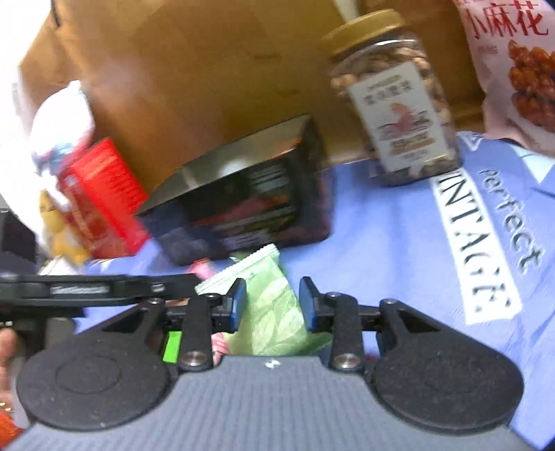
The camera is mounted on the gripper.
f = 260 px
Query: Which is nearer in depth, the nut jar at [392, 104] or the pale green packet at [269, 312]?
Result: Looks like the pale green packet.
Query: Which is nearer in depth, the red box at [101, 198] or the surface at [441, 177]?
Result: Looks like the surface at [441, 177].
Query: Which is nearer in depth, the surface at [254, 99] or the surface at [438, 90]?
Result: Looks like the surface at [438, 90].
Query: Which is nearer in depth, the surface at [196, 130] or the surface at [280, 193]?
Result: Looks like the surface at [280, 193].
